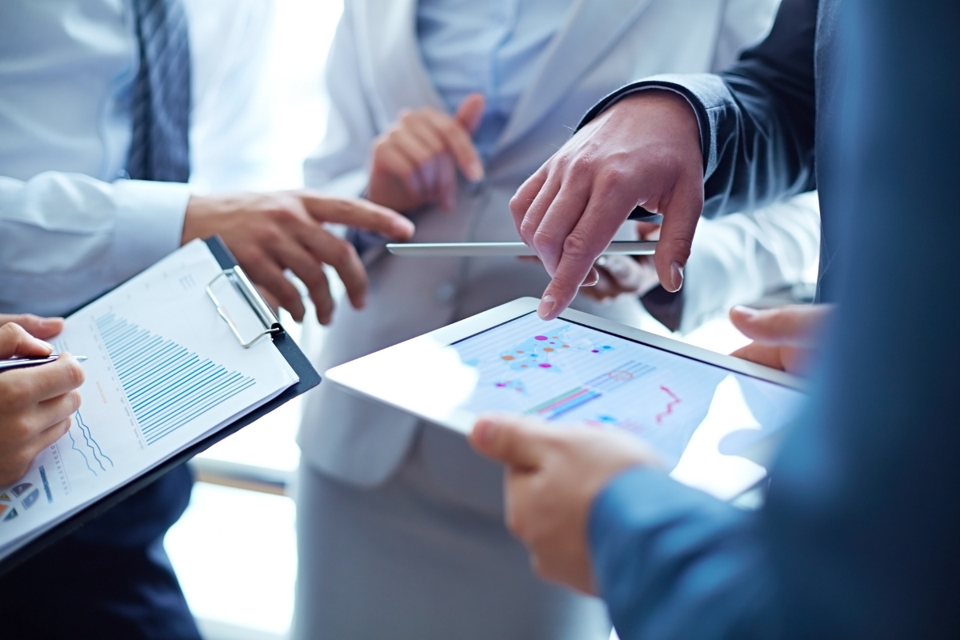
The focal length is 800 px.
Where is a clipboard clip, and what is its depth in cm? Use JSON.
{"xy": [250, 301], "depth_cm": 49.6}
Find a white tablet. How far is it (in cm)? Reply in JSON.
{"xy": [591, 386], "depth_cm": 41.4}
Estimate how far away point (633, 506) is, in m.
0.30
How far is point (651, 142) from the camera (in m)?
0.44
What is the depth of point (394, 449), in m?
0.70
